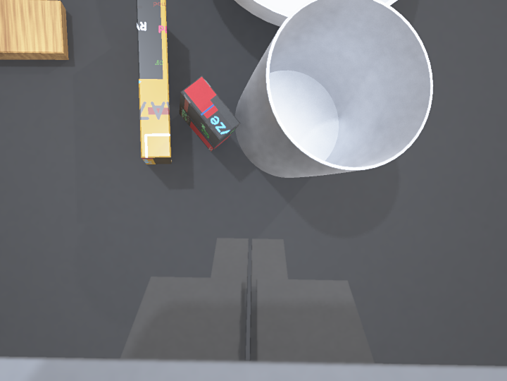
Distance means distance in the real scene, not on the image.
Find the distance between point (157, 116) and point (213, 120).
0.04 m

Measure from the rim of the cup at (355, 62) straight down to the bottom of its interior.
0.12 m

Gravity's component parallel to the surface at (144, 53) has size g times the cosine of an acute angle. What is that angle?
90°

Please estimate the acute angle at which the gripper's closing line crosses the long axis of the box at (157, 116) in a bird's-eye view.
87°

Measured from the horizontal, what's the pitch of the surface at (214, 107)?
0°

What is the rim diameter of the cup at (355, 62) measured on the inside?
0.09 m

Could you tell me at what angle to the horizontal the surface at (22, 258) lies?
0°

